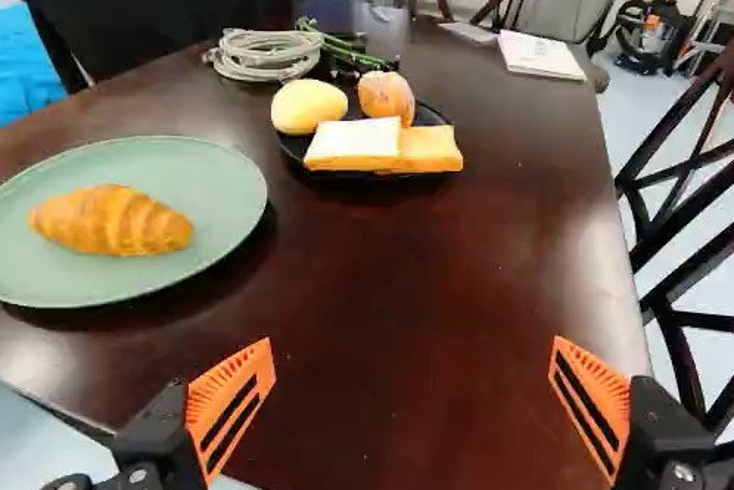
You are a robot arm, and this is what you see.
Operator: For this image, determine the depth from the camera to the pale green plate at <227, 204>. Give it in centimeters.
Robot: About 35.1 centimeters.
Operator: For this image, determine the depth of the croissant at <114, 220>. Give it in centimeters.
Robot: About 28.6 centimeters.
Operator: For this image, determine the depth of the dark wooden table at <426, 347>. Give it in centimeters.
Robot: About 28.2 centimeters.
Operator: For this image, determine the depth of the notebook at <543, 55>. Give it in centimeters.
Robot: About 82.7 centimeters.
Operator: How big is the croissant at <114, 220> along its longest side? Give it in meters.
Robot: About 0.133 meters.
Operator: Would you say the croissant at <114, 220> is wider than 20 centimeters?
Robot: No.
